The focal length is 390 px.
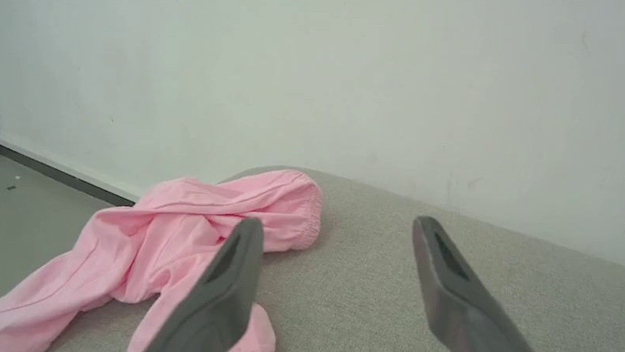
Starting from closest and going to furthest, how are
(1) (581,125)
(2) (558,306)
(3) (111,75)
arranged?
(2) (558,306) → (1) (581,125) → (3) (111,75)

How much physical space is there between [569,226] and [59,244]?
116.8 cm

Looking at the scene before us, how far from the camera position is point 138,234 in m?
0.321

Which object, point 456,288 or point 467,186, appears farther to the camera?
point 467,186

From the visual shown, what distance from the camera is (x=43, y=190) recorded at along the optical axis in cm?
130.4

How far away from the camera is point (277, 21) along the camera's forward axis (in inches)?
27.01

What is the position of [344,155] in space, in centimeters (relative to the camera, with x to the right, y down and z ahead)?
(6.1, -3.9, 72.4)

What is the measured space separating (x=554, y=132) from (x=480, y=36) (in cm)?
17.5

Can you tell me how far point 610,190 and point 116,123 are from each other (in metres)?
1.101

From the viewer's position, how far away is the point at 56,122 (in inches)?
47.61

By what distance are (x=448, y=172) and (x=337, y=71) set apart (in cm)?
25.7

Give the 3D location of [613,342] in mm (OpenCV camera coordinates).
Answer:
(242, 135, 282)

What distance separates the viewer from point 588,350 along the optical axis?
0.273 meters

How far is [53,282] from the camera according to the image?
315mm

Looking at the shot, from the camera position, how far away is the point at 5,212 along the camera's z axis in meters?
1.190

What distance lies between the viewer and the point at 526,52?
50.0cm

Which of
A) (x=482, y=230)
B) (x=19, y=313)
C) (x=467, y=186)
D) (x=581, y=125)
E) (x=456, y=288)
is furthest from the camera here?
(x=467, y=186)

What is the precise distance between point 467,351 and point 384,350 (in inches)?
9.07

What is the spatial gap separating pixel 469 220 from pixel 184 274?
336 millimetres

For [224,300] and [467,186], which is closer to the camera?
[224,300]

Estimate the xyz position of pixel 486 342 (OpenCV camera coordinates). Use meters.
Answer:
(0.030, 0.029, 0.063)

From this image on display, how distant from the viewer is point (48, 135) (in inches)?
49.93

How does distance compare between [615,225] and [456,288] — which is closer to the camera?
[456,288]
